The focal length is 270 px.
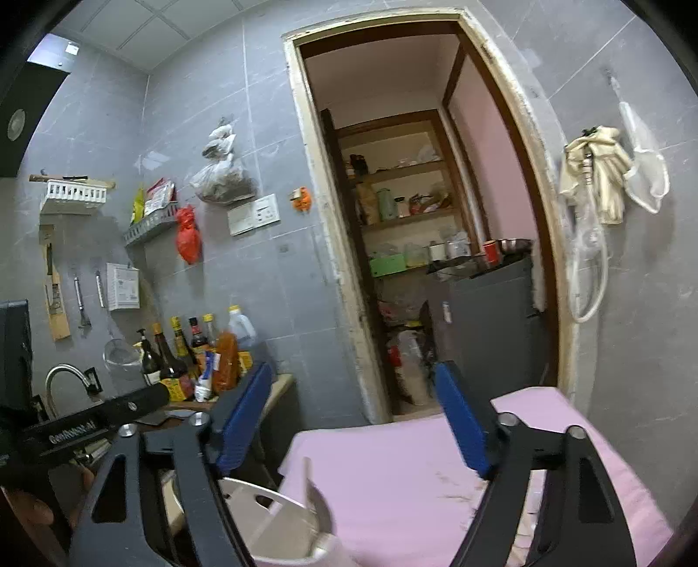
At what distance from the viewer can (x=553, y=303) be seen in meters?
0.745

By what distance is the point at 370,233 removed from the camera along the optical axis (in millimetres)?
2049

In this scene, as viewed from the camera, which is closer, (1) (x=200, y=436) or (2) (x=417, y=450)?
(1) (x=200, y=436)

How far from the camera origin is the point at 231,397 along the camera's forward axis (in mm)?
95

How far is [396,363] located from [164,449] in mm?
1663

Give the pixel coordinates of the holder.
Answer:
[271,520]

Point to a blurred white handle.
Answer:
[307, 473]

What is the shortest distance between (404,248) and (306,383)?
4.818ft

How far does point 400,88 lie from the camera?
5.363 feet

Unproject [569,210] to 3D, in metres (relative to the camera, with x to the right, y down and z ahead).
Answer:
(0.688, -0.263, 0.601)

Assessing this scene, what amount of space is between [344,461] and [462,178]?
1.951 m

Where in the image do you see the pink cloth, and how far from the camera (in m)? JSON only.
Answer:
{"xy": [392, 470], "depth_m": 0.324}

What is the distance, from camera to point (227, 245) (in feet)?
2.536

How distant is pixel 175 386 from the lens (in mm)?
642

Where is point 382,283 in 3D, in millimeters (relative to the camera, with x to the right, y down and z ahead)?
(236, -79, 2001)

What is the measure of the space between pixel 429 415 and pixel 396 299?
86.6cm

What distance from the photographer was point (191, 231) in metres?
0.727

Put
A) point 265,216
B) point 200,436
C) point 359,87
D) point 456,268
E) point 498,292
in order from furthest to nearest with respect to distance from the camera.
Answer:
point 359,87 > point 456,268 > point 498,292 > point 265,216 > point 200,436

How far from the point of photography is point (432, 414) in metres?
1.534

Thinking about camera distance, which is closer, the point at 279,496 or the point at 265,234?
the point at 279,496
